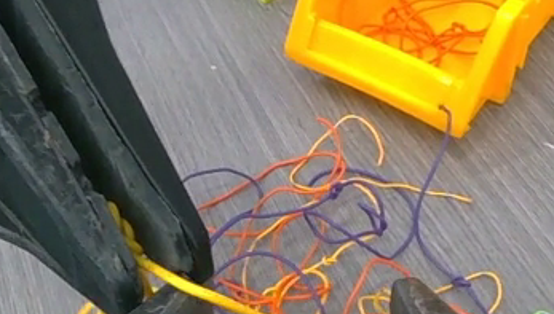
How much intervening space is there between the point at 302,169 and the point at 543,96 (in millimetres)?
153

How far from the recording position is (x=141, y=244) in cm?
12.4

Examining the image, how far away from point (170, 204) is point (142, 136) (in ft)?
0.042

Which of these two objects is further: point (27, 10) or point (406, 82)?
point (406, 82)

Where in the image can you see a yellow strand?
(246, 311)

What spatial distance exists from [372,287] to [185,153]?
139 millimetres

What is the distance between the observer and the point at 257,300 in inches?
13.44

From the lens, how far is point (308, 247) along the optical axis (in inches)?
14.12

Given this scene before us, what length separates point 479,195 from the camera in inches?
14.50

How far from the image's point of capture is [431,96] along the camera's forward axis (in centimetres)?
36.8

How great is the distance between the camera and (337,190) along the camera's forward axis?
380mm

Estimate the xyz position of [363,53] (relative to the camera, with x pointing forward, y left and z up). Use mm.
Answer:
(390, -49, 57)

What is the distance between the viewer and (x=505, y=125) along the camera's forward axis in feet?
1.306

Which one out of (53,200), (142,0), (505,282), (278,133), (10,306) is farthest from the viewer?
(142,0)

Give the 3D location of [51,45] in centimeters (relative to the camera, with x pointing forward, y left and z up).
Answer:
(11.9, 3.7, 1.8)

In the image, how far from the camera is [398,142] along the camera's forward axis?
0.398m
